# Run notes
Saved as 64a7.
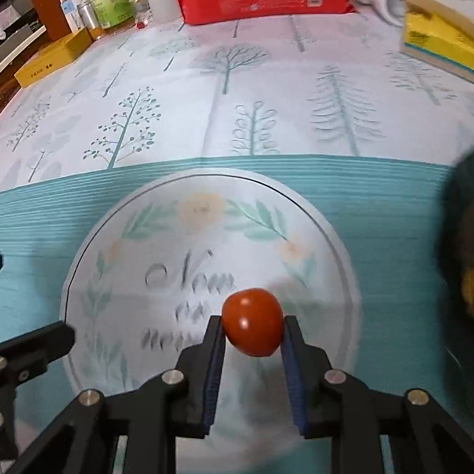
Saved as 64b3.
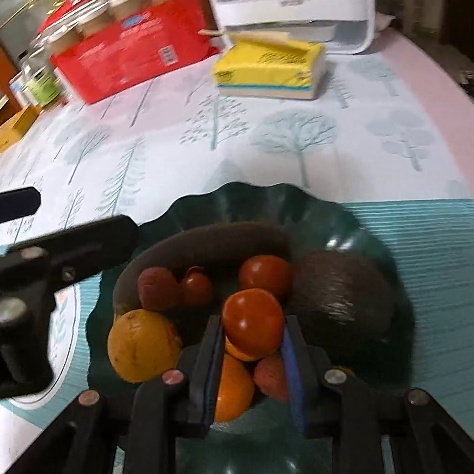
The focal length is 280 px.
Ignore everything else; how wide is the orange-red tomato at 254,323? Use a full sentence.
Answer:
Edge to edge, the orange-red tomato at 254,323 spans 0.024 m.
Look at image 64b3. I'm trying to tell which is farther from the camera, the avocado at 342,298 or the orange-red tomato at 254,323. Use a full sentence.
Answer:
Looking at the avocado at 342,298 and the orange-red tomato at 254,323, the one further back is the avocado.
